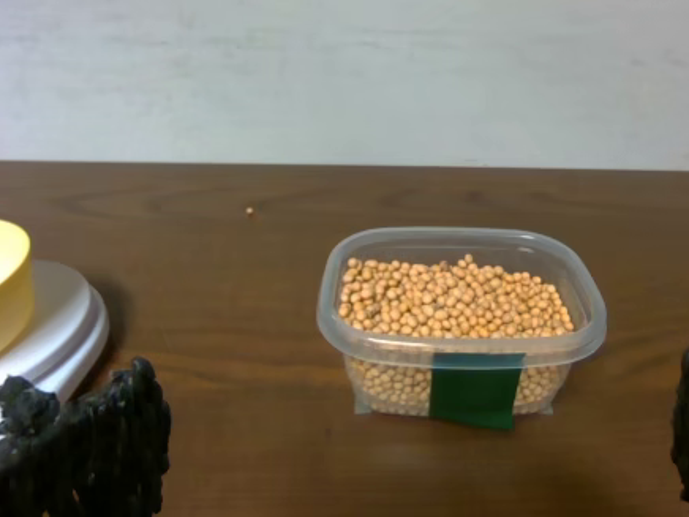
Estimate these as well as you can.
gripper tip distance to the white scale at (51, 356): 28 centimeters
L/R offset from the gripper to the green label: 3 centimeters right
the green label range from camera: 28 centimeters
